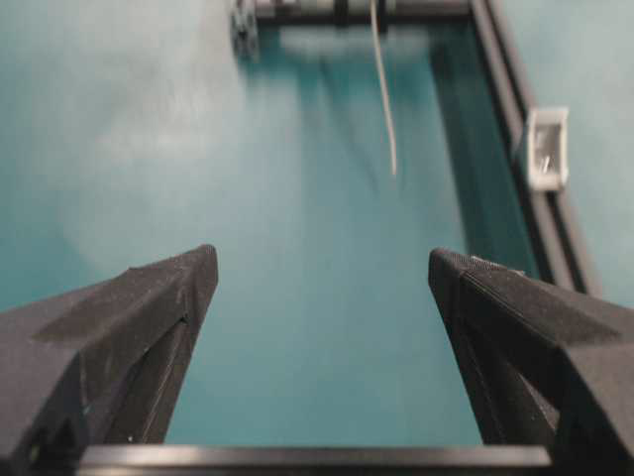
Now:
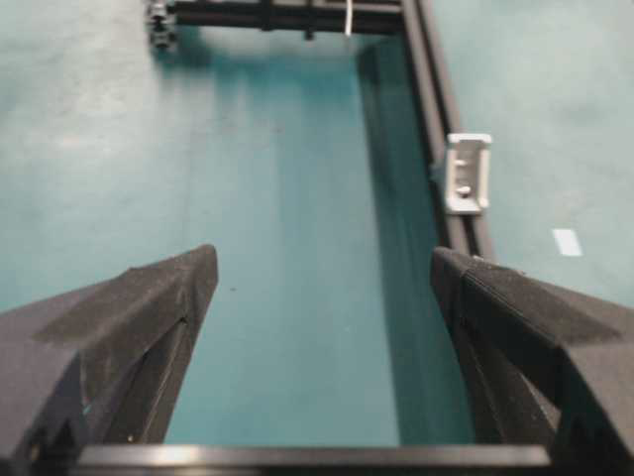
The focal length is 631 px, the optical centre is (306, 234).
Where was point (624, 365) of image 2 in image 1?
on the gripper
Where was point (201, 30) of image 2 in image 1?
[282, 39]
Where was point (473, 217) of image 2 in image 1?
[556, 195]
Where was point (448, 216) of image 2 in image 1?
[530, 193]
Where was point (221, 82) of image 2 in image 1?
[301, 85]
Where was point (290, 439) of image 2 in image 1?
[389, 407]
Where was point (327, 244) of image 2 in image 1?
[412, 228]
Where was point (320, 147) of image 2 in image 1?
[399, 138]
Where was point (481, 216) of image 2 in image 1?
[564, 193]
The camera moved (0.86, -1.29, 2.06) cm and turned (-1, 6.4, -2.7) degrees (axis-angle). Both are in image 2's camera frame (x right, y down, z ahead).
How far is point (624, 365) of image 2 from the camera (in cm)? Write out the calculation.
Same point in image 1: it moves with the camera, so can't triangulate
Depth by eye ≈ 8.9 cm
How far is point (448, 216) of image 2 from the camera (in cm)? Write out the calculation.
Same point in image 1: (530, 193)
Lens distortion: small
Corrected for the turn = (530, 193) rotated by (1, -6.4, 2.7) degrees = (455, 192)
Shift in y = 192 - 216 = -24 px
Pixels from centre = 192 - 234 = -42 px
Depth = (focal length * move down - pixels from centre * move ahead) / shift = (631 * (-1.29) - (-42) * 2.06) / (-24) = (-813.99 - (-86.52)) / (-24) = -727.47 / (-24) = 30.3 cm
